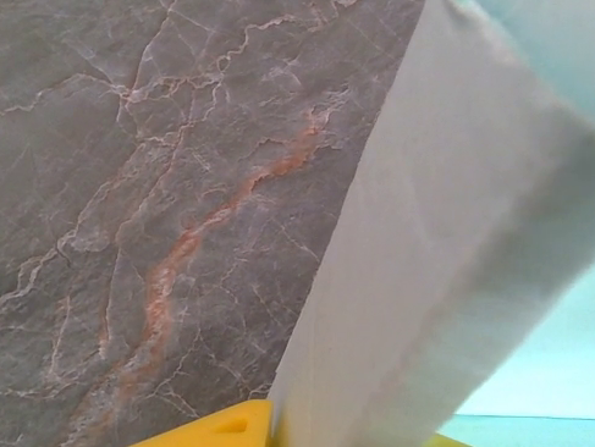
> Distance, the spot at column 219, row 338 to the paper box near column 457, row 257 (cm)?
10.7
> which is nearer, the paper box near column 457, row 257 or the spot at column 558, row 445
paper box near column 457, row 257
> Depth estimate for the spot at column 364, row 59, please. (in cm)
17.2
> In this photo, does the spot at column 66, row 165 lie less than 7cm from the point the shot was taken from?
No
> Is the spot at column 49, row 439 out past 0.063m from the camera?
Yes
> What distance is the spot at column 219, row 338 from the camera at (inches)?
5.3
